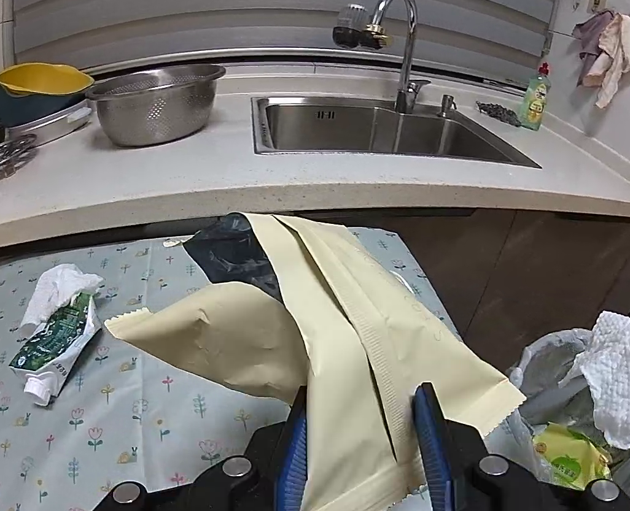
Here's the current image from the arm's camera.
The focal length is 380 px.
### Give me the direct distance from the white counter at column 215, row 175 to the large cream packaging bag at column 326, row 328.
The white counter at column 215, row 175 and the large cream packaging bag at column 326, row 328 are 0.438m apart.

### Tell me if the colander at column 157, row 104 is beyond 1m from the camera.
No.

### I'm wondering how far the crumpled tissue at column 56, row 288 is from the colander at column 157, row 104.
The distance of the colander at column 157, row 104 from the crumpled tissue at column 56, row 288 is about 0.362m.

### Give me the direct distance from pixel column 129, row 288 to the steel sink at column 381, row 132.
distance from pixel column 129, row 288 to the steel sink at column 381, row 132 is roughly 0.771m

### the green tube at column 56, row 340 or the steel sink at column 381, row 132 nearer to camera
In this photo, of the green tube at column 56, row 340 and the steel sink at column 381, row 132, the one closer to the camera is the green tube.

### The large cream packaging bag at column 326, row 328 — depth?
The large cream packaging bag at column 326, row 328 appears at a camera distance of 0.121m.

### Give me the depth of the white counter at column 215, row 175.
From the viewpoint of this photo, the white counter at column 215, row 175 is 0.511m away.

